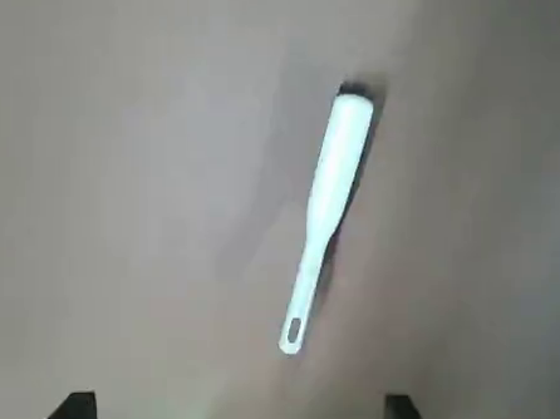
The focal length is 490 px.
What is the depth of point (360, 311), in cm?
59.6
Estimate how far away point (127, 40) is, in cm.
51.8
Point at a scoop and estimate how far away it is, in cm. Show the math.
Pixel: (352, 111)
Opposite edges: (287, 354), (357, 95)
Apparent size = √((357 − 287)² + (354 − 95)²) = 268 px
True size ≈ 27.6 cm
Depth = focal length × true size ÷ apparent size = 490 × 27.6 ÷ 268 = 50.5 cm
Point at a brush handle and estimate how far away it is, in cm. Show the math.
Pixel: (299, 309)
Opposite edges: (287, 354), (316, 244)
Apparent size = √((316 − 287)² + (354 − 244)²) = 114 px
True size ≈ 12.3 cm
Depth = focal length × true size ÷ apparent size = 490 × 12.3 ÷ 114 = 52.9 cm
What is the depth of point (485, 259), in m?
0.553
